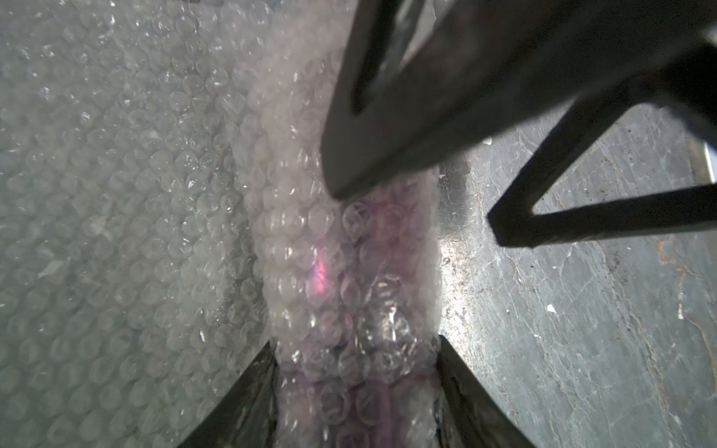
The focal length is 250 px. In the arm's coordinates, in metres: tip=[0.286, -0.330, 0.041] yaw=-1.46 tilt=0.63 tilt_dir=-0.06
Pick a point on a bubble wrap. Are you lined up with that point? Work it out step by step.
Bubble wrap: pixel (133, 308)
Spot straight below the gripper: (350, 334)
Offset right in the image ≈ -0.095 m
Offset up in the image ≈ 0.014 m
Image right, in the arm's axes = (cos(yaw), sin(yaw)) = (cos(-1.46), sin(-1.46)) = (0.111, -0.994)
Image up, in the arm's axes = (-sin(yaw), cos(yaw)) = (0.994, 0.111)
Move = offset right × image right + offset up × image up = -0.095 × (0.111, -0.994) + 0.014 × (0.994, 0.111) = (0.003, 0.096) m
Goal = tip + move = (0.286, -0.330) + (0.003, 0.096) = (0.289, -0.234) m
Distance to move = √(0.003² + 0.096²) = 0.096 m
Lined up (within 0.02 m)? 0.096 ≥ 0.02, so no
